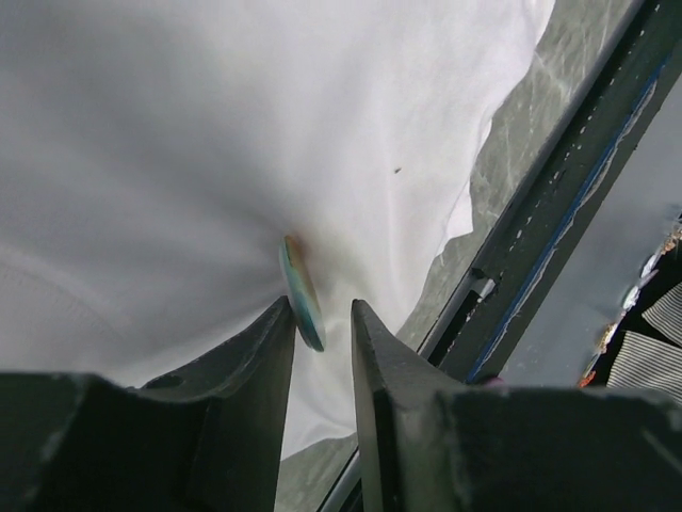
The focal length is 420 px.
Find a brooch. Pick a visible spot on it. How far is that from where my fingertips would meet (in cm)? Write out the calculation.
Where the fingertips would meet: pixel (322, 308), depth ≈ 14.9 cm
Brooch: pixel (301, 289), depth ≈ 14.7 cm
Forward = object depth - fingertip depth = 14.7 - 14.9 = -0.2 cm
Right of the fingertips ≈ -0.8 cm
Down from the fingertips ≈ -0.7 cm
Distance = √(forward² + right² + down²) = √((-0.2)² + (-0.8)² + (-0.7)²) = 1.1 cm
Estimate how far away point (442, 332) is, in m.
0.309
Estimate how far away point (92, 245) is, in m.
0.120
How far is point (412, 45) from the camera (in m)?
0.161
